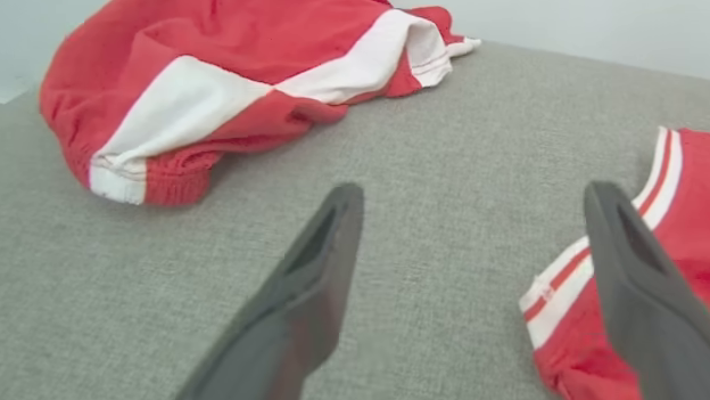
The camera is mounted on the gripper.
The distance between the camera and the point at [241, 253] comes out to twenty-five centimetres.
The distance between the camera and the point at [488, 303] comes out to twenty-two centimetres.
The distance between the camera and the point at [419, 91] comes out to thirty-five centimetres.
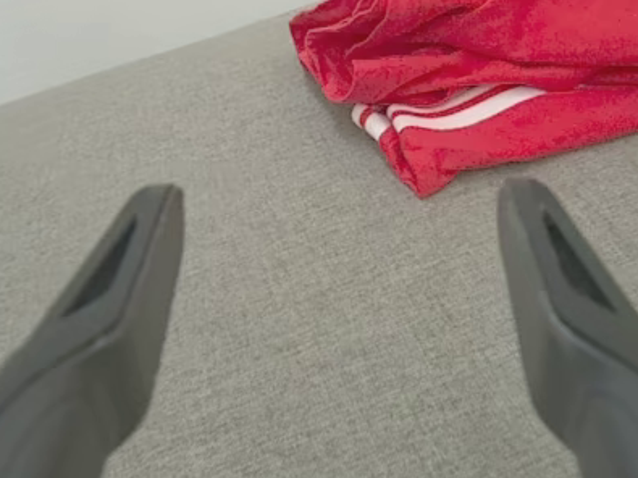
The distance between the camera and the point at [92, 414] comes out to eight centimetres.
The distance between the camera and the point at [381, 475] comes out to twenty centimetres.
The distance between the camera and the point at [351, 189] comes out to twenty-nine centimetres.
